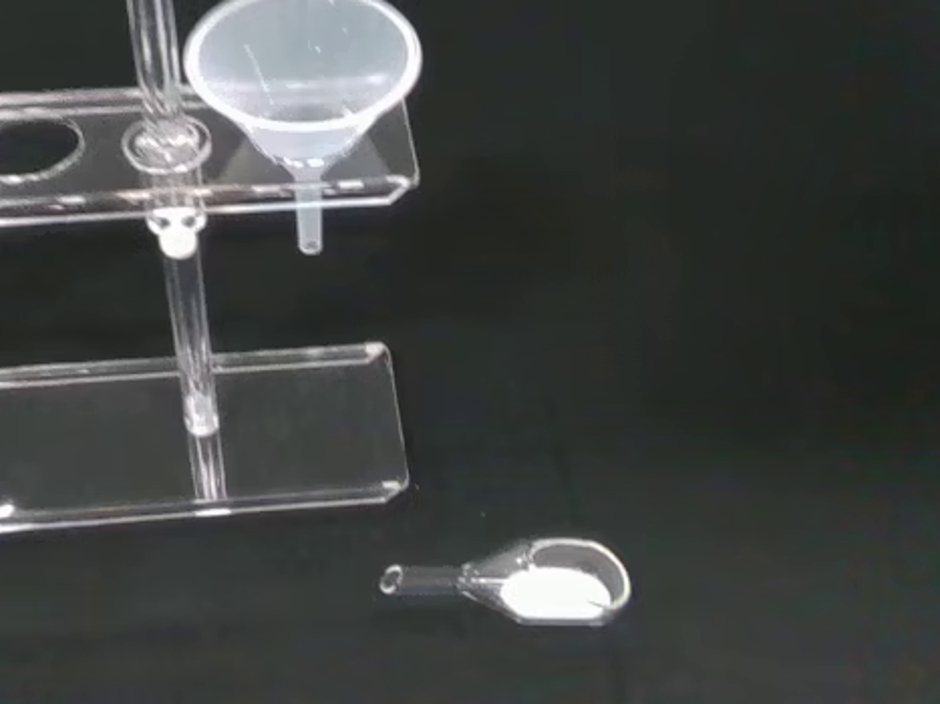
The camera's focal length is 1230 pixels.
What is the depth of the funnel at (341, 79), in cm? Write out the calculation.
True size ≈ 7.9 cm
Edges: (250, 141), (413, 31)
Size in the image = √((413 - 250)² + (141 - 31)²) = 197 px
Distance from the camera = focal length × true size / size in the image = 1230 × 7.9 / 197 = 49.3 cm
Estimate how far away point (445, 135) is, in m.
0.81
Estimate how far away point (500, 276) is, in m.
0.70
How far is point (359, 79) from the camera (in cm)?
49.4
